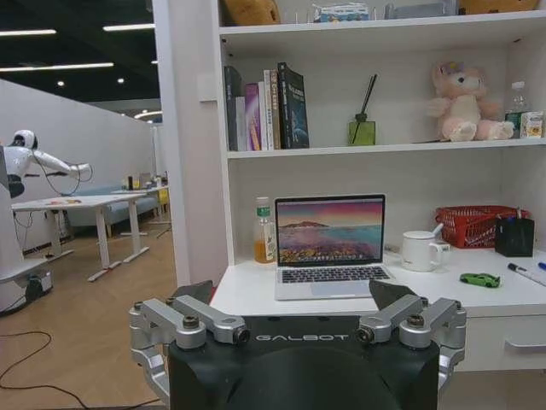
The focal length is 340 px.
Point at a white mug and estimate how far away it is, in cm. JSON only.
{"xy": [421, 252], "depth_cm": 89.7}
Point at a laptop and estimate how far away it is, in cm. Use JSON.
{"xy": [328, 235], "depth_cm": 93.6}
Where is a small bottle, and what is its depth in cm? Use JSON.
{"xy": [264, 228], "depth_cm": 102.8}
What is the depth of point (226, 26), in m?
1.006
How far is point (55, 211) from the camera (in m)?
4.073
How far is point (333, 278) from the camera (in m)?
0.860
